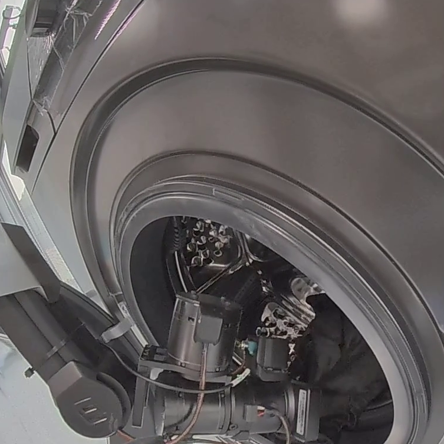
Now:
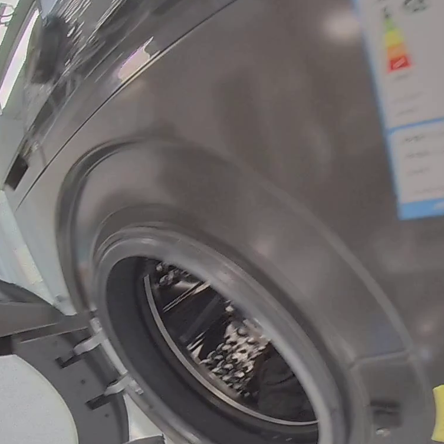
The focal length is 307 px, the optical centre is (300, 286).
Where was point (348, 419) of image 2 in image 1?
[430, 402]
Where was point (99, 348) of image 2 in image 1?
[127, 336]
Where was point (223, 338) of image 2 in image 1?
[261, 320]
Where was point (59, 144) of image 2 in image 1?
[68, 97]
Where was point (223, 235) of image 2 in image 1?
[273, 174]
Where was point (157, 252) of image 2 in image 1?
[191, 209]
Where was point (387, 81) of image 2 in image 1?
out of view
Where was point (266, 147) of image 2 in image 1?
[335, 38]
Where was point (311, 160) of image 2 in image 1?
[400, 47]
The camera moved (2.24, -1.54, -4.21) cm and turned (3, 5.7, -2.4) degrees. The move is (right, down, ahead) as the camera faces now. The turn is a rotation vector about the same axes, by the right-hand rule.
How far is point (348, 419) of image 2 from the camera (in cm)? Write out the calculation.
Match in image 1: (430, 402)
Lens distortion: too large to triangulate
Depth: about 21.8 cm
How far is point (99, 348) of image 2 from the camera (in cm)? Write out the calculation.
Match in image 1: (127, 336)
Lens distortion: too large to triangulate
Depth: about 37.6 cm
